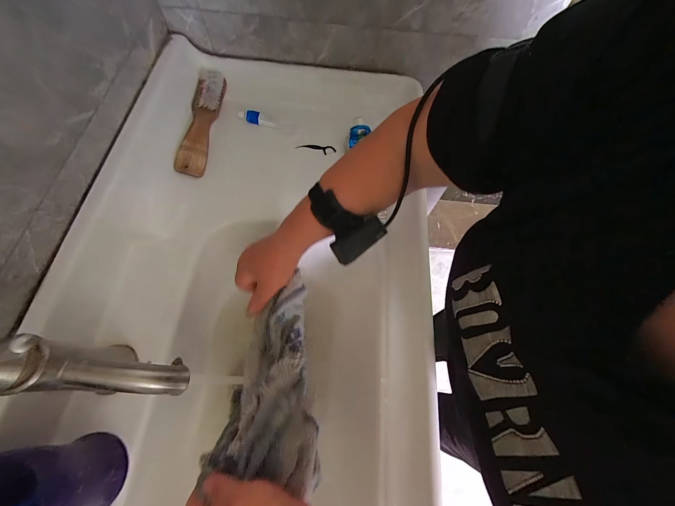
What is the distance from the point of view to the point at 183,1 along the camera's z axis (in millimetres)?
429

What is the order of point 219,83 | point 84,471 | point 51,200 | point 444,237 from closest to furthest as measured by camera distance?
point 84,471, point 51,200, point 219,83, point 444,237

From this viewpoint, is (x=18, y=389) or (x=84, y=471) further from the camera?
(x=84, y=471)

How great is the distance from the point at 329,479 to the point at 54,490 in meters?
0.29

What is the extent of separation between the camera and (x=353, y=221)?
34.4 cm

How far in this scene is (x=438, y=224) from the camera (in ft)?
3.91

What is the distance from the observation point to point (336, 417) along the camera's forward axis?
1.457 feet

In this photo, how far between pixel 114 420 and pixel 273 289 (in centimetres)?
24.3

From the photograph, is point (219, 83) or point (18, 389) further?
point (219, 83)

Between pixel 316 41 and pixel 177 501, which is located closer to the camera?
pixel 177 501

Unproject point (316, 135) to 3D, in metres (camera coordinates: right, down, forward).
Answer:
(-0.039, -0.216, 0.520)

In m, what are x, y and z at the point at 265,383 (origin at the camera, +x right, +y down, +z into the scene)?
(-0.085, 0.154, 0.334)

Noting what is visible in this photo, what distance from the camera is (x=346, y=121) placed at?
1.697 feet

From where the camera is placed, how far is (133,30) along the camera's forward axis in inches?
15.90

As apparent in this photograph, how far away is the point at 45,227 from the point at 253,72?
404 millimetres

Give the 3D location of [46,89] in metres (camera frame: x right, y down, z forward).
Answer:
(-0.312, -0.176, 0.304)

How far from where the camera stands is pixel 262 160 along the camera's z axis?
522 millimetres

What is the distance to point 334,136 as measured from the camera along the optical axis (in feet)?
1.69

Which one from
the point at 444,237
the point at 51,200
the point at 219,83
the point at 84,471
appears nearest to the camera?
the point at 84,471

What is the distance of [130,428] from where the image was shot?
351 mm

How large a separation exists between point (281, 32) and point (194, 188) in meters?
0.30

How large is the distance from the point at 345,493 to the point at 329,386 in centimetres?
13.9

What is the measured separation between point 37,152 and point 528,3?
2.275ft
